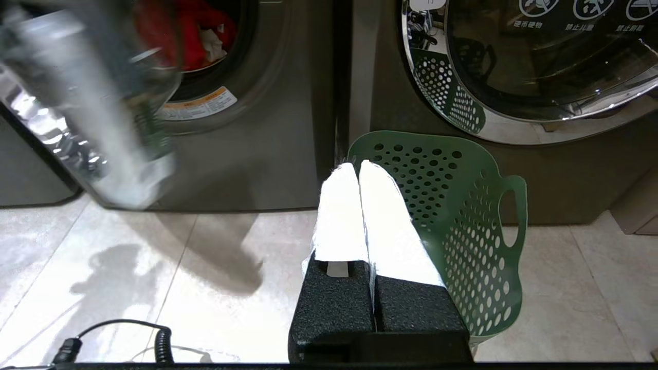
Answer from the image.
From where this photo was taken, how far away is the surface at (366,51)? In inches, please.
22.3 in
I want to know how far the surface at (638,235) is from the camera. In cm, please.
87.8 cm
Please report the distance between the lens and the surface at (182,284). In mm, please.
794 mm
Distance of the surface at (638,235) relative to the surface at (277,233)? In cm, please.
95.9 cm
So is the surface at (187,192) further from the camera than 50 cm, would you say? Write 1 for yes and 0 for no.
1
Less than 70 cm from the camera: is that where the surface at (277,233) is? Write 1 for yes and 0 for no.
0
